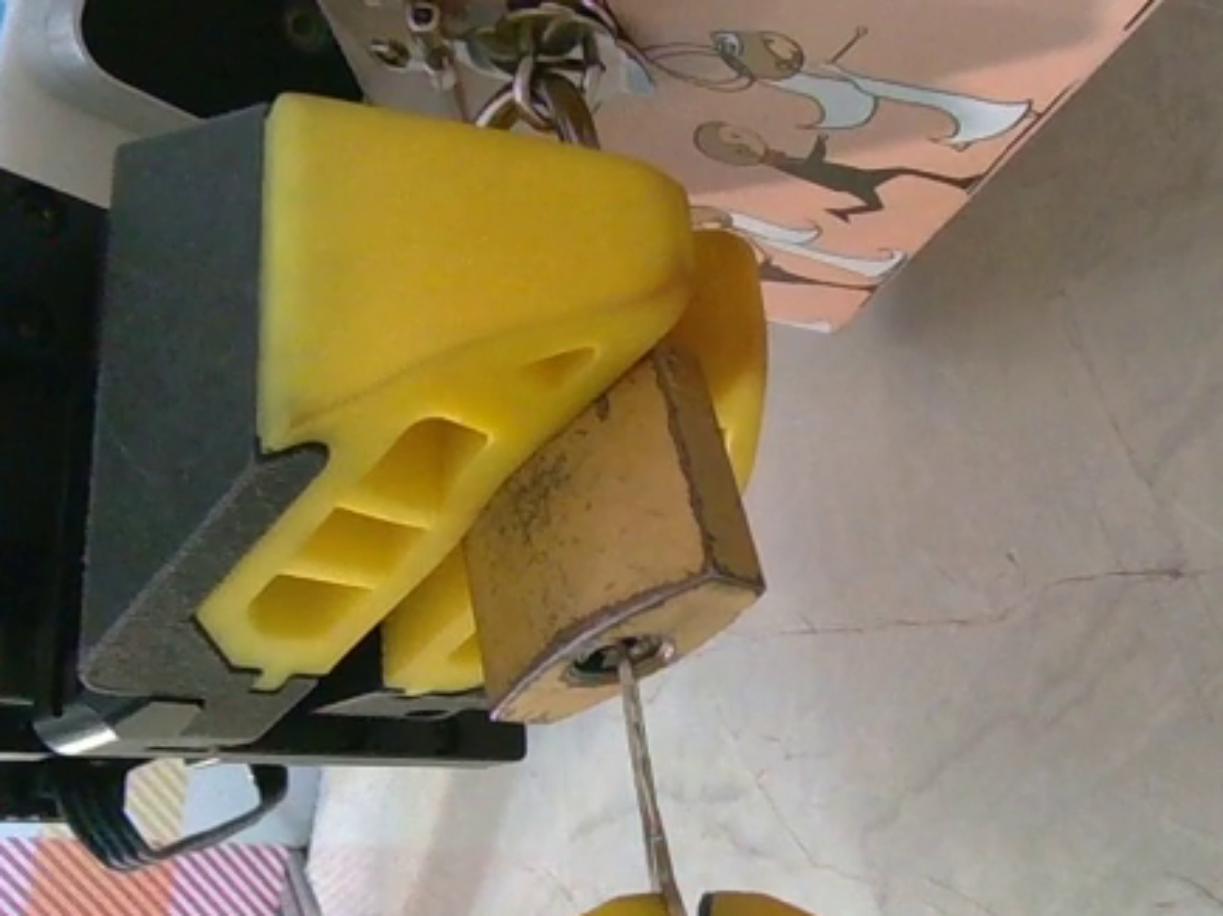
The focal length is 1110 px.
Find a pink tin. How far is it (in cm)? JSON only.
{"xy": [917, 35], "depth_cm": 11.1}
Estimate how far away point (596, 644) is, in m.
0.095
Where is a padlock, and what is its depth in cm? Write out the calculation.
Pixel: (621, 556)
Opposite edges: (546, 447), (666, 664)
Size in pixels = sqrt((666 - 546)^2 + (664 - 447)^2) = 248 px
Actual size ≈ 2.3 cm
Depth = focal length * actual size / size in pixels = 1110 * 2.3 / 248 = 10.3 cm
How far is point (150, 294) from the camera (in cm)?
10.7
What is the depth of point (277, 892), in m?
0.803
